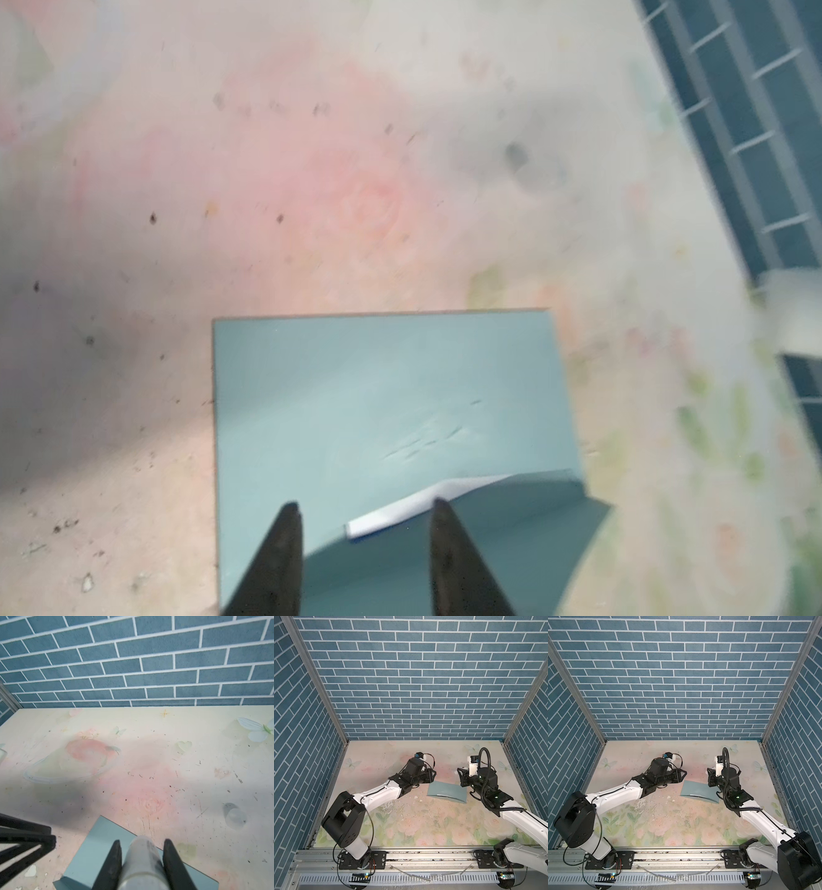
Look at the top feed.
Moving straight along its axis, the tool tip reaches the level of the letter at pixel (388, 513) after three inches.
